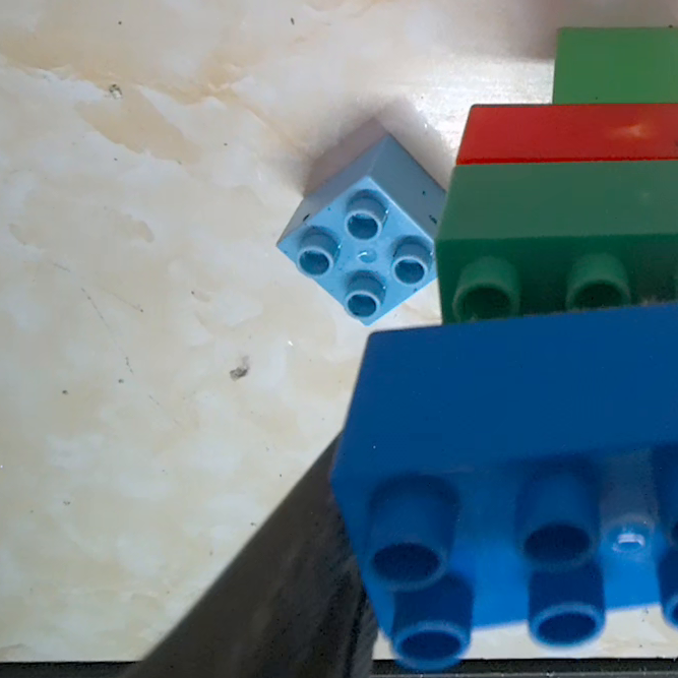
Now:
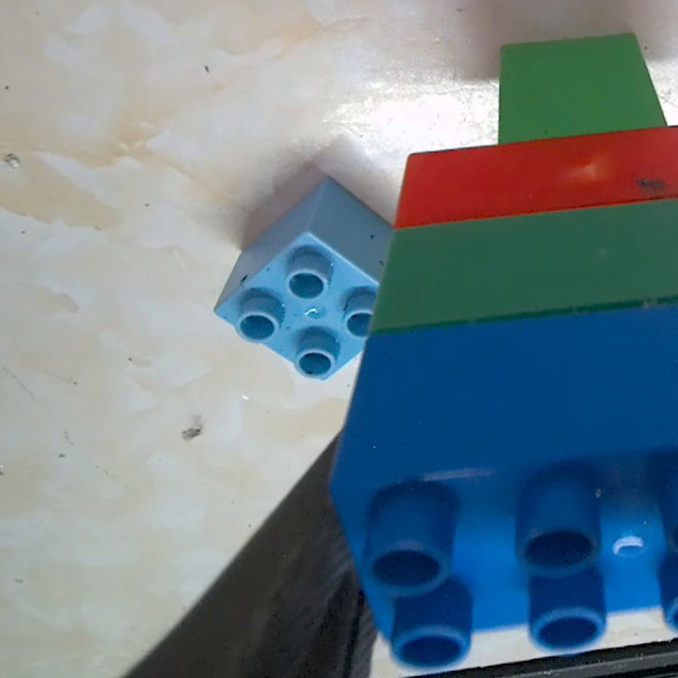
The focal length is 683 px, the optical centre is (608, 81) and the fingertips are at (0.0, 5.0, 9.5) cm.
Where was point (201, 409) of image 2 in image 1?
[249, 350]
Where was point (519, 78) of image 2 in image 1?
[573, 53]
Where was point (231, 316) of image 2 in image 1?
[291, 251]
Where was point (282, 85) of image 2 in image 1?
[356, 42]
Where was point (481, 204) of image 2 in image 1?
[533, 151]
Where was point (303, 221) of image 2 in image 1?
[363, 170]
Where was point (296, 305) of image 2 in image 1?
[350, 246]
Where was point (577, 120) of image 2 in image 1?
[625, 91]
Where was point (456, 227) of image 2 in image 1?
[509, 168]
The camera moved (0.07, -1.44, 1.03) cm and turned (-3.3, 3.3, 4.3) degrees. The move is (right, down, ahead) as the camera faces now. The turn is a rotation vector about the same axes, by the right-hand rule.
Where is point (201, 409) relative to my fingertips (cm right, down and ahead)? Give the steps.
Match in image 1: (249, 350)
Lens distortion: small
Corrected for the turn = (249, 350) rotated by (3.3, -3.3, -4.3) degrees = (226, 341)
Shift in y = 341 - 409 = -68 px
Pixels from centre = 341 - 81 = 260 px
Depth = (focal length * move down - pixels from centre * move ahead) / shift = (683 * (-1.44) - 260 * 1.03) / (-68) = (-983.52 - 267.8) / (-68) = -1251.32 / (-68) = 18.4 cm
Right of the camera ~ -11.0 cm
Down from the camera ~ 8.3 cm
From the fingertips = (right, down, depth) - fingertips = (-11.0, 8.3, 18.4) - (0.0, 5.0, 9.5) = (-11.0, 3.3, 8.9) cm
Between the fingers? no
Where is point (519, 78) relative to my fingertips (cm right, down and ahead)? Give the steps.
Match in image 1: (573, 53)
Lens distortion: small
Corrected for the turn = (573, 53) rotated by (3.3, -3.3, -4.3) degrees = (530, 17)
Shift in y = 17 - 78 = -61 px
Pixels from centre = 17 - 81 = -64 px
Depth = (focal length * move down - pixels from centre * move ahead) / shift = (683 * (-1.44) - (-64) * 1.03) / (-61) = (-983.52 - (-65.92)) / (-61) = -917.6 / (-61) = 15.0 cm
Right of the camera = (x - centre x) * depth / focal length = (519 - 608) * 15.0 / 683 = -2.0 cm
Down from the camera = (y - centre y) * depth / focal length = (78 - 81) * 15.0 / 683 = -0.1 cm
From the fingertips = (right, down, depth) - fingertips = (-2.0, -0.1, 15.0) - (0.0, 5.0, 9.5) = (-2.0, -5.1, 5.5) cm
Between the fingers? no
